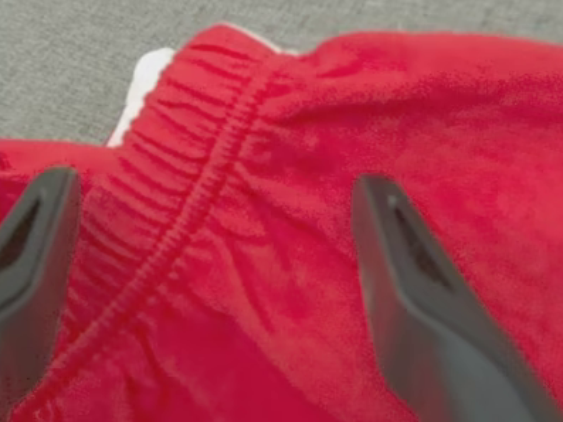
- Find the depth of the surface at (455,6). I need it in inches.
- 7.0 in.
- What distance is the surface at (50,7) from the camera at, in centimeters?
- 21.9 cm.
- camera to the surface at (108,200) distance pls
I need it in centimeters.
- 12.7 cm.
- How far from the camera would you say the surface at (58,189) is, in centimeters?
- 9.9 cm.
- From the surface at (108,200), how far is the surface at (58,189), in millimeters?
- 27 mm.
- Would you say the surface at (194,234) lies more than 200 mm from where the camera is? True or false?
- False.
